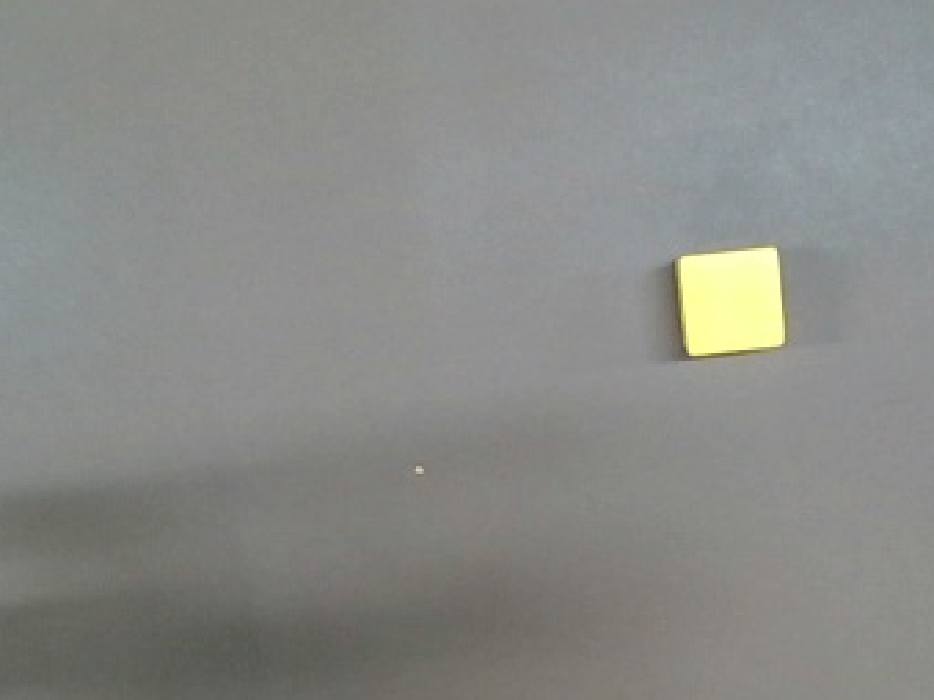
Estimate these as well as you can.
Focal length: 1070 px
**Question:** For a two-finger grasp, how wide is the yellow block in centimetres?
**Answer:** About 4.9 centimetres.

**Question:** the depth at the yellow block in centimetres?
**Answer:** Looks like 52.8 centimetres.

